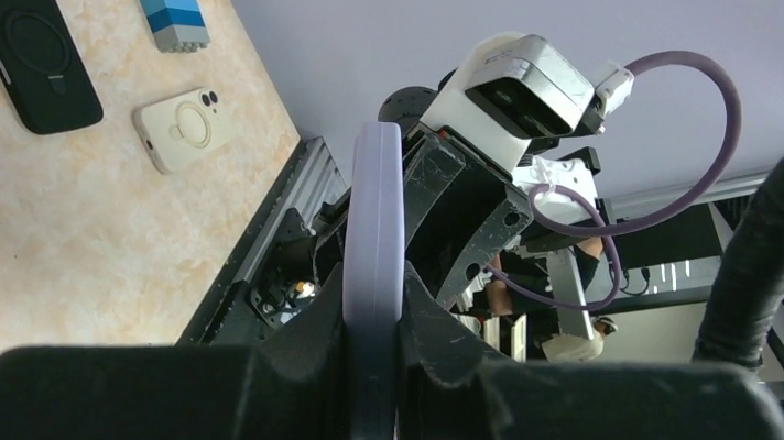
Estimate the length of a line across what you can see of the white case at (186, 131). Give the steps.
Actual size ≈ 7.5 cm
Opposite edges: (170, 98), (200, 158)
Size in pixels = √((200 − 170)² + (158 − 98)²) = 67 px
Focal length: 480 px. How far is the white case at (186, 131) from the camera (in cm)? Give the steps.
Distance from the camera = focal length × actual size ÷ size in pixels = 480 × 7.5 ÷ 67 = 53.7 cm
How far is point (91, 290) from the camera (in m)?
0.414
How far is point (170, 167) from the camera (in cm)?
52.0
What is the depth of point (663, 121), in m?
0.792
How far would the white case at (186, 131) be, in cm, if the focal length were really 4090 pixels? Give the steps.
Distance from the camera = focal length × actual size ÷ size in pixels = 4090 × 7.5 ÷ 67 = 457.8 cm
